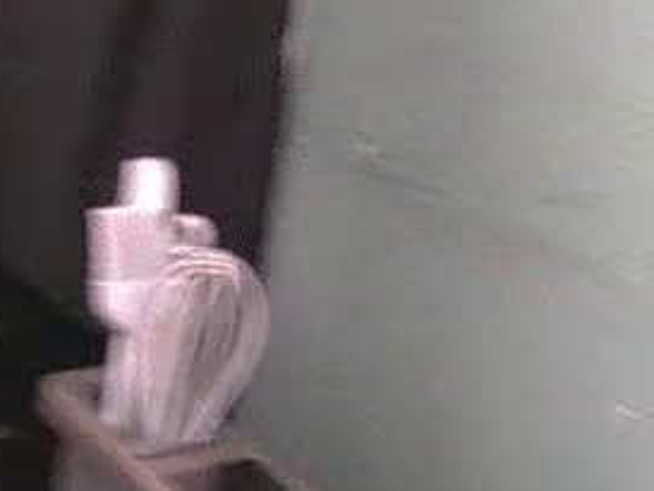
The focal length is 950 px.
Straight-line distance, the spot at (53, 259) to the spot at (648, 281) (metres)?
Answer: ~0.578 m
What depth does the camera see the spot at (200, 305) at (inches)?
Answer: ~15.3 in
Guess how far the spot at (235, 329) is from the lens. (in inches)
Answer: ~15.2 in
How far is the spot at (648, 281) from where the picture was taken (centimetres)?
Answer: ~83.2 cm
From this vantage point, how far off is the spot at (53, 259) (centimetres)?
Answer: ~99.7 cm
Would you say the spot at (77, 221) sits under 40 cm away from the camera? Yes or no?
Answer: no
